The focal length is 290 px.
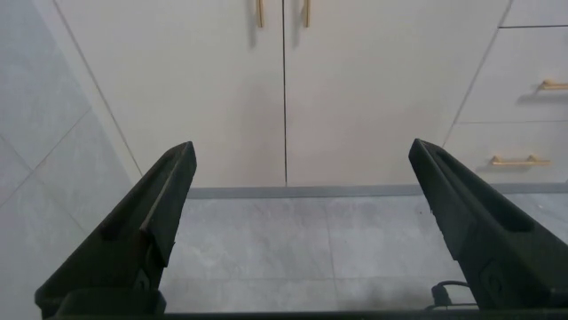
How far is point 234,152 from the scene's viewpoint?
2.591 feet

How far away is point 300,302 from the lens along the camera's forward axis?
75.5cm

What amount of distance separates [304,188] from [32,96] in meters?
0.70

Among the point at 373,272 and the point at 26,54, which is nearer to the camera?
the point at 26,54

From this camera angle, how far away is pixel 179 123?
28.11 inches

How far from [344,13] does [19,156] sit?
24.83 inches

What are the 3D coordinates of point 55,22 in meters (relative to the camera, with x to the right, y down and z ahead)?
(-0.441, -0.266, 0.541)

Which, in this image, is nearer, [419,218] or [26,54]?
[26,54]

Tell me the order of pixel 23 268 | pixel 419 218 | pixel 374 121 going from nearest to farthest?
pixel 23 268 → pixel 374 121 → pixel 419 218

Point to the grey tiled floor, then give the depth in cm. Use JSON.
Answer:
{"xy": [293, 258], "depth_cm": 84.4}

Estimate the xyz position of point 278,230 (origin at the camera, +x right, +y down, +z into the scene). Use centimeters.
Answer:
(-2.2, 21.9, 91.4)

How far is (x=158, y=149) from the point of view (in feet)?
2.54

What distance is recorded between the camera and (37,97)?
0.52 m

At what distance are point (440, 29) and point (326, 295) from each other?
68.3 cm

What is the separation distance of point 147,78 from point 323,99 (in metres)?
0.40

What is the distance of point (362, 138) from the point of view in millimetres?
762

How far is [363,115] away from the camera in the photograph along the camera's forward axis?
2.333ft

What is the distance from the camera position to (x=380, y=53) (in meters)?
0.60
